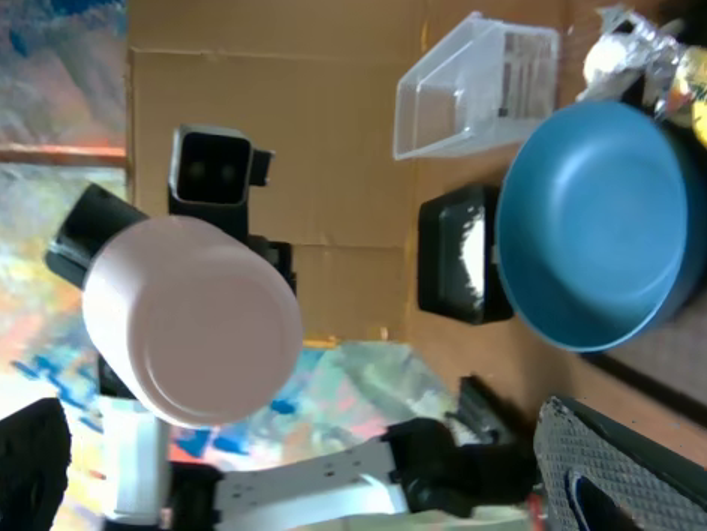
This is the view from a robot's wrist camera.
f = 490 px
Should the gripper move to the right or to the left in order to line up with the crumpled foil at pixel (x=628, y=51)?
Right
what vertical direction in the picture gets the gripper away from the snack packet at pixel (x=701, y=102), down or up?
Down
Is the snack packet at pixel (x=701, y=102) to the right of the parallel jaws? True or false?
True
